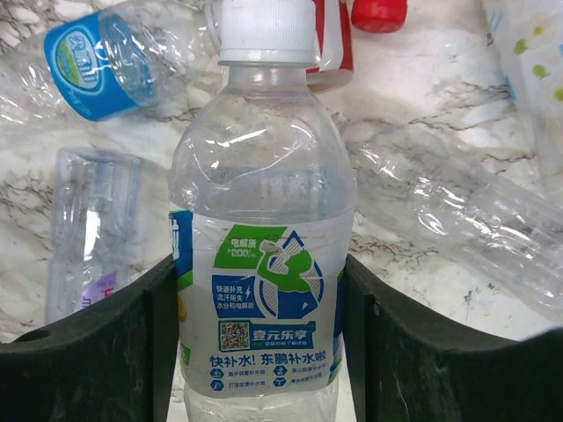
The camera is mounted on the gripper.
distance between the spot at (259, 313) and the white-capped bottle near (263, 202): 0.035 m
farther of the spot at (140, 178) and the white-capped bottle near (263, 202): The spot at (140, 178)
the spot at (193, 257) distance from lens: 0.116 m
camera range to the spot at (546, 149): 0.216 m
distance from the spot at (193, 257) to the spot at (140, 178): 0.209 m
range to the spot at (508, 238): 0.269 m
